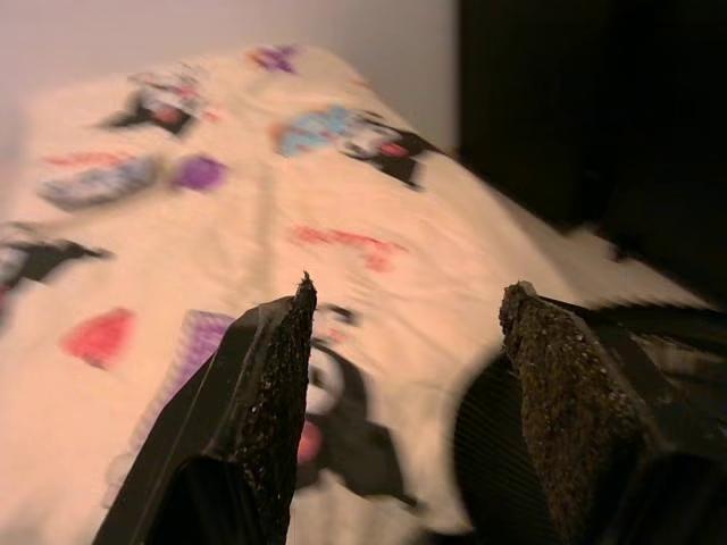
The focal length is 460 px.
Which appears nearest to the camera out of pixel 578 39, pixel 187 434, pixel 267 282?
pixel 187 434

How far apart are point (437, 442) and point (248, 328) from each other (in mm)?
382

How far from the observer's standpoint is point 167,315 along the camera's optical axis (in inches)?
19.84

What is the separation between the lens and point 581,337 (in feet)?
0.246

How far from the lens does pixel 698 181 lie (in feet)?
2.697

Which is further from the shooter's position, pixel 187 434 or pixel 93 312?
pixel 93 312

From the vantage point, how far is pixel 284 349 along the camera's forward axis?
0.276ft

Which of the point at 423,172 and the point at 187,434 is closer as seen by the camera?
the point at 187,434

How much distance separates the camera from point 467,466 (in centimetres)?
39.9

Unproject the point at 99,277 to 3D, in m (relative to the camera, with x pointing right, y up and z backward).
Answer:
(-0.328, -0.014, -0.569)

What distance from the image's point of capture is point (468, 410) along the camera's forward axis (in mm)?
386

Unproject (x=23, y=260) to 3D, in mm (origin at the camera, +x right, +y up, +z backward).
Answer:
(-466, 8, -628)

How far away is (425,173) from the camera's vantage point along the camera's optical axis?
0.649 meters

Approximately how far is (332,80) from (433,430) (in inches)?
27.36

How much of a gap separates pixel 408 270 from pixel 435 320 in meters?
0.073

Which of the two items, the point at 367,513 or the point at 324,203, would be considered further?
the point at 324,203

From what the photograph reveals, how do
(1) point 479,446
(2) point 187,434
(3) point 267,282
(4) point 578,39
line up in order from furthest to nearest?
(4) point 578,39 → (3) point 267,282 → (1) point 479,446 → (2) point 187,434

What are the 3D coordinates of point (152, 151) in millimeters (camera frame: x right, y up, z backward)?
(-360, 196, -784)

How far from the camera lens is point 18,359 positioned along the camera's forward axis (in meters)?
0.501

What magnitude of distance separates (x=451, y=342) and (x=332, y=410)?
0.133 meters

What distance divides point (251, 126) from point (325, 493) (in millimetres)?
613

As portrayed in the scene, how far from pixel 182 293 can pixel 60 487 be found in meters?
0.212

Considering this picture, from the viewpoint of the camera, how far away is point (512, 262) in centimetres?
51.8
